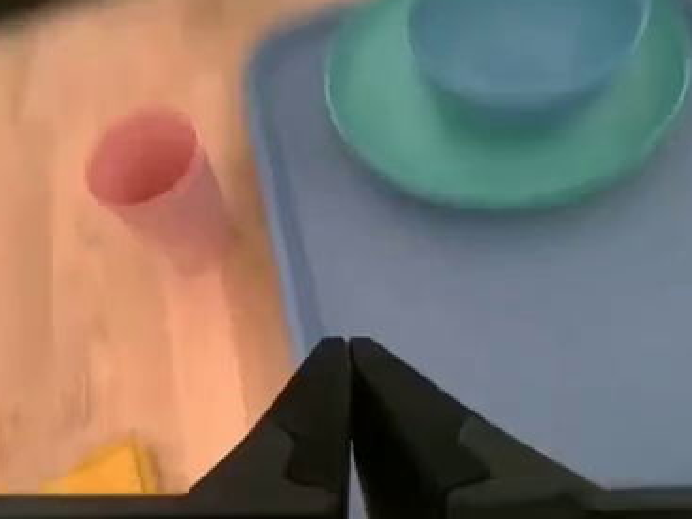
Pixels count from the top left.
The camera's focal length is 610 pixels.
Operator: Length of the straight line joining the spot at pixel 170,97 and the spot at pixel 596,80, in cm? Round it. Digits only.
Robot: 36
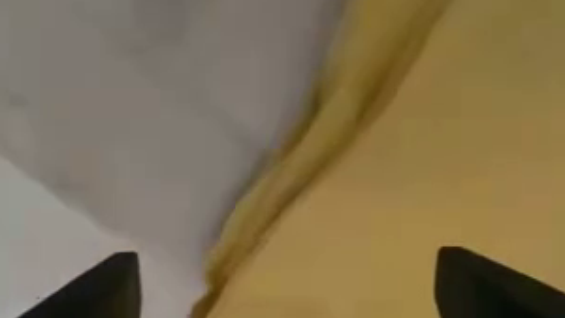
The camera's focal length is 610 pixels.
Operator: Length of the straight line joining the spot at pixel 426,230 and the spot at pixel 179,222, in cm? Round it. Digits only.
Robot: 6
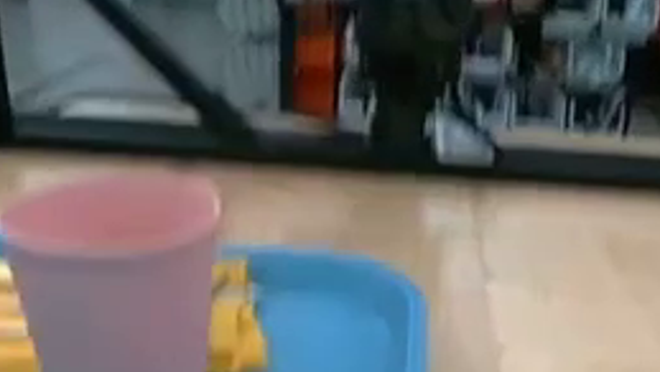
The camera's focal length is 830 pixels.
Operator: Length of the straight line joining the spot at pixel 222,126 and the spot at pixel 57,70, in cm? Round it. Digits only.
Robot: 325
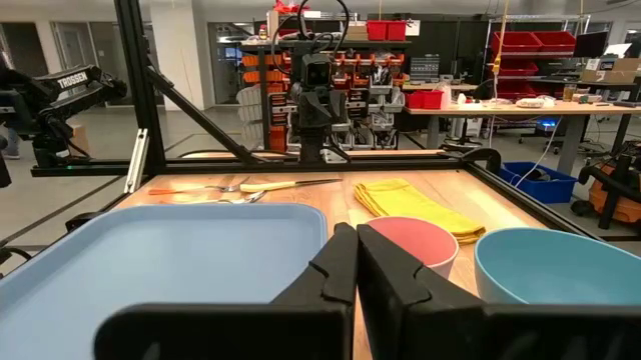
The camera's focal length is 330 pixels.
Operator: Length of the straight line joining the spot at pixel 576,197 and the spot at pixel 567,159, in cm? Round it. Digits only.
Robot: 41
